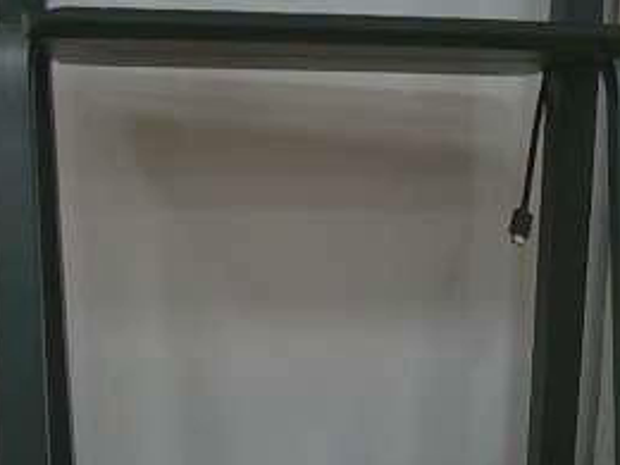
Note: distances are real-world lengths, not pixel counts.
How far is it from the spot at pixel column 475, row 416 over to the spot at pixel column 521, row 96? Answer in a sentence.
distance from the spot at pixel column 475, row 416 to the spot at pixel column 521, row 96 is roughly 376 millimeters
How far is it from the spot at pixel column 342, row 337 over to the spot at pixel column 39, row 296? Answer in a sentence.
distance from the spot at pixel column 342, row 337 to the spot at pixel column 39, row 296 is roughly 420 millimeters
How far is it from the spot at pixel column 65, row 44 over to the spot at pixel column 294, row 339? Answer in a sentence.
distance from the spot at pixel column 65, row 44 to the spot at pixel column 294, row 339 is roughly 439 millimeters
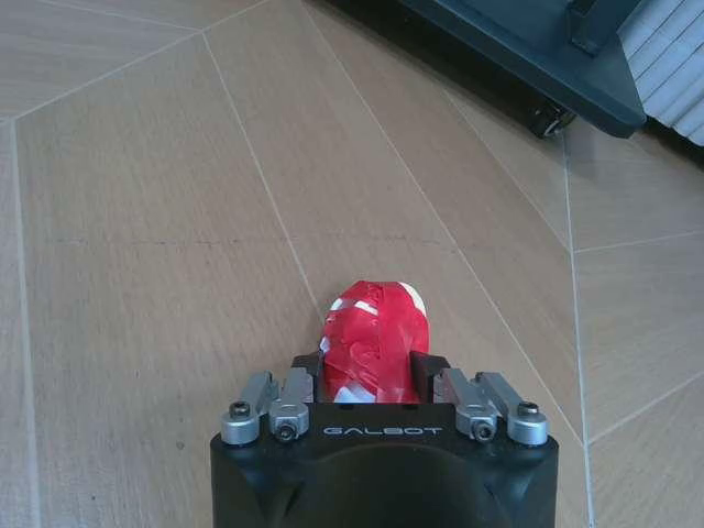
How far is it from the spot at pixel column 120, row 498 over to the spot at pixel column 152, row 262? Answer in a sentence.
distance from the spot at pixel column 120, row 498 to the spot at pixel column 152, row 262 is roughly 116 millimeters
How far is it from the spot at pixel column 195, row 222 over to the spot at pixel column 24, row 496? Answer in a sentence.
distance from the spot at pixel column 195, row 222 to the spot at pixel column 24, row 496 is roughly 154 millimeters
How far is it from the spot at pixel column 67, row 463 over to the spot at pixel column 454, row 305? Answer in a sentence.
distance from the spot at pixel column 67, row 463 to the spot at pixel column 454, row 305 is roughly 238 millimeters
